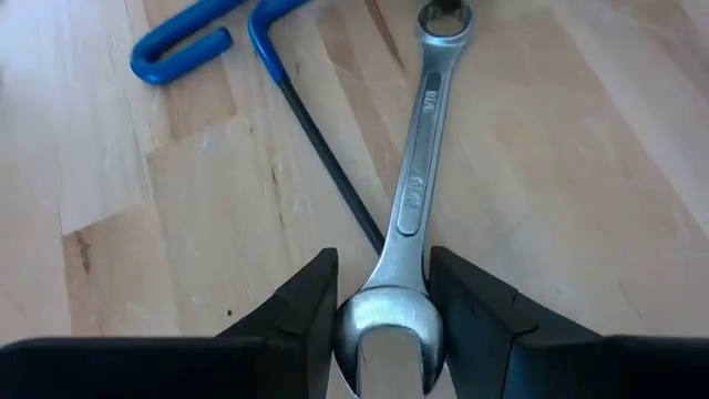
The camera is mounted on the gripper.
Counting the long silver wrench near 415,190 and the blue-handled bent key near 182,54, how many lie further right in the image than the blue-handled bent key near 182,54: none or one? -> one
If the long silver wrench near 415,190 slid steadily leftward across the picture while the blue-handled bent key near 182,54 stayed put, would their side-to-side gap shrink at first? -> yes
